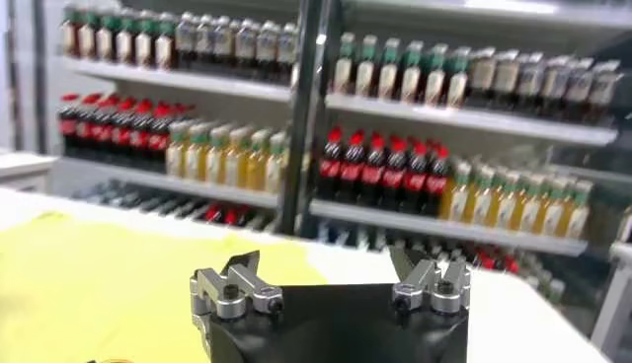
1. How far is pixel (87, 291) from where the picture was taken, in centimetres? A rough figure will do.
33
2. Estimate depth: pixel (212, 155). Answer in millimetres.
774
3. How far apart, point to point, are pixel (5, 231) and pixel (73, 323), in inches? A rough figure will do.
9
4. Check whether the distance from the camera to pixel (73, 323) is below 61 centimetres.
yes
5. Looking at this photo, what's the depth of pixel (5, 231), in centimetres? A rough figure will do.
41
